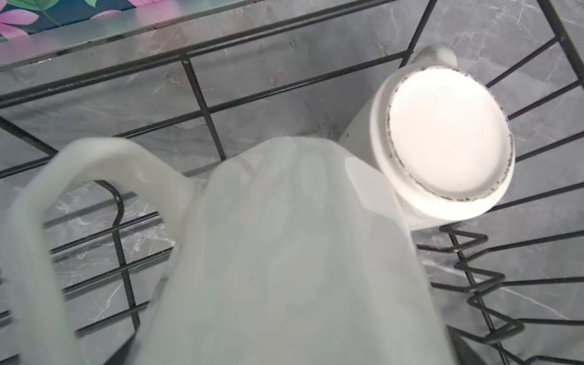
Is the point at (389,129) further away from the camera than the point at (183,16)? Reply YES or NO.
NO
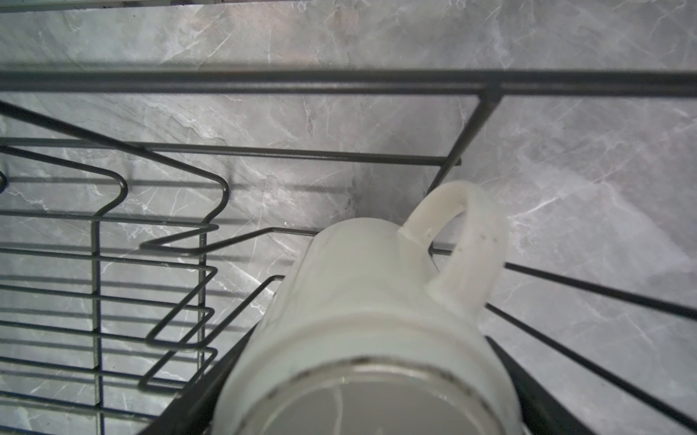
Is the point at (508,402) further away from the camera than the point at (455,32)? Reply YES or NO.
NO
